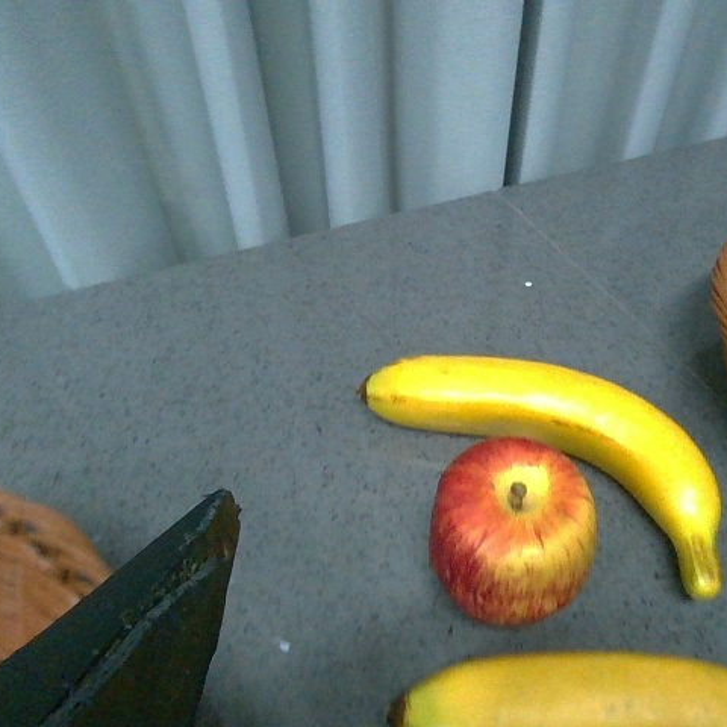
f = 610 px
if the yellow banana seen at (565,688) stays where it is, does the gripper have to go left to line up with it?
no
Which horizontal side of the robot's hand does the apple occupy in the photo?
right
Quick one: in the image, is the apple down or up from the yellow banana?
up
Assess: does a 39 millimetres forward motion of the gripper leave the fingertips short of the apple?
yes
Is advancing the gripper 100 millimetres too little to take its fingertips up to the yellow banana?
no
